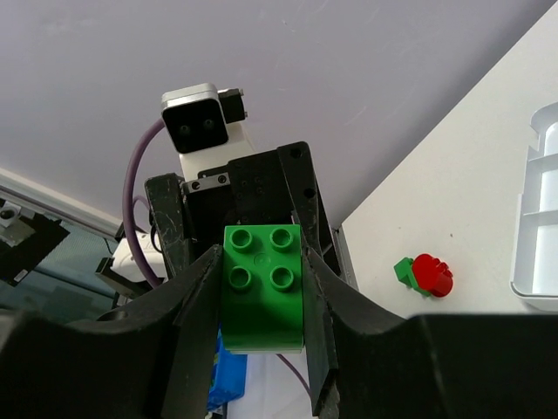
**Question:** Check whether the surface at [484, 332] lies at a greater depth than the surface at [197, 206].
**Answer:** no

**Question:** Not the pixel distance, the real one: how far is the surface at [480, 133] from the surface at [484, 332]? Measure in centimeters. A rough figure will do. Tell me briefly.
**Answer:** Looks like 66 cm.

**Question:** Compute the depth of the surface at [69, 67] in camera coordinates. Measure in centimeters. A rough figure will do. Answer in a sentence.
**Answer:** The surface at [69, 67] sits about 65 cm away.

